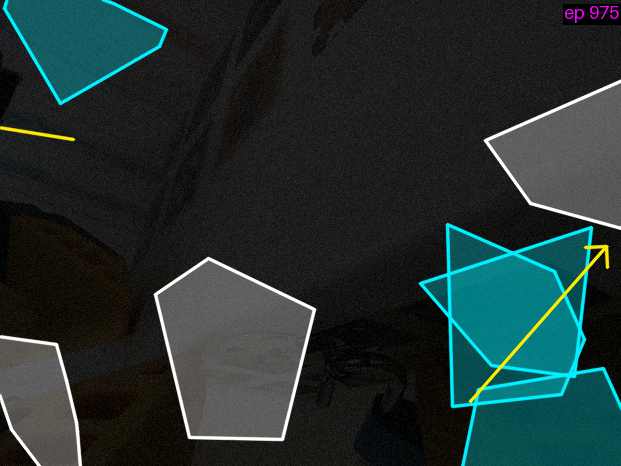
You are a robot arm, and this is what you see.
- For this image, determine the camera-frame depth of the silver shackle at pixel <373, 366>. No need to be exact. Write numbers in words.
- ten centimetres
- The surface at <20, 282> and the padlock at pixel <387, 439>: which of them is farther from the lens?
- the surface at <20, 282>
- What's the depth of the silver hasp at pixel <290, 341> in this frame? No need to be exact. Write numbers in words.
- eight centimetres
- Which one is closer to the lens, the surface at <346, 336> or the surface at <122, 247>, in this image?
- the surface at <346, 336>
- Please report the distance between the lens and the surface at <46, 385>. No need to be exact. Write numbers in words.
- sixty-seven centimetres
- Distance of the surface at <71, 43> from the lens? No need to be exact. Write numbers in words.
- fifty-six centimetres
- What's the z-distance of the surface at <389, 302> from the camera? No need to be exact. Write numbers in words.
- seven centimetres
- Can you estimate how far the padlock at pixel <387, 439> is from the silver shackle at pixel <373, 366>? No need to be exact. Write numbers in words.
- two centimetres
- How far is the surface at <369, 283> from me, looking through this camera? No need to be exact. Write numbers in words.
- six centimetres
